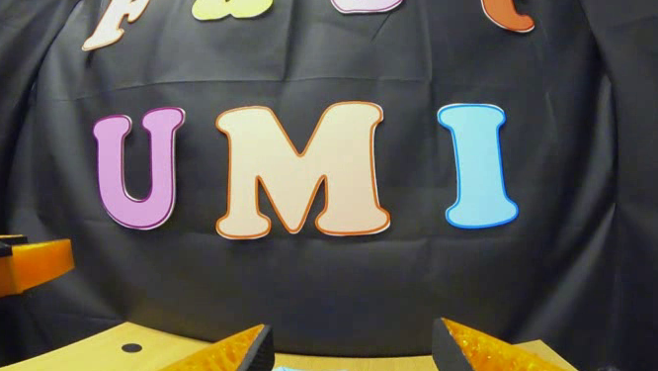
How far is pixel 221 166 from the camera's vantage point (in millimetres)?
639

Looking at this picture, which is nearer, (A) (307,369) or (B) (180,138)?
(A) (307,369)

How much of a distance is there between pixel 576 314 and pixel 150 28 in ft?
4.726

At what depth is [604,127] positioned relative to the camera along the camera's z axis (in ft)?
1.999

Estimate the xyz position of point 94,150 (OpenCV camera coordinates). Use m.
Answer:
(-0.568, -0.094, 0.598)

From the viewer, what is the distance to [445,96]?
65.4 cm

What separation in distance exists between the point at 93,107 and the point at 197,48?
31.7cm

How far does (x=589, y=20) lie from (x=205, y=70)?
1237 millimetres

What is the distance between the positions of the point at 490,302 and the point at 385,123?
514 millimetres

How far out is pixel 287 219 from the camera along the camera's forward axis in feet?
2.052

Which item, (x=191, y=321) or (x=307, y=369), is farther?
(x=191, y=321)

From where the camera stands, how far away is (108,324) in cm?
63.7

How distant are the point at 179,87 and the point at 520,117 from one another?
2.643 ft

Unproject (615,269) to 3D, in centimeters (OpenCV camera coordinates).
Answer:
(77.7, 26.5, 56.2)

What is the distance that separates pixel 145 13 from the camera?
64.7 cm

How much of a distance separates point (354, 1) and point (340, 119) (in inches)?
15.60

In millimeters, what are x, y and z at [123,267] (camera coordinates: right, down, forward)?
(-497, 219, 616)

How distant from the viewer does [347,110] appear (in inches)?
25.63

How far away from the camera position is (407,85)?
26.05 inches

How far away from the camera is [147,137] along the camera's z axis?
0.619 metres
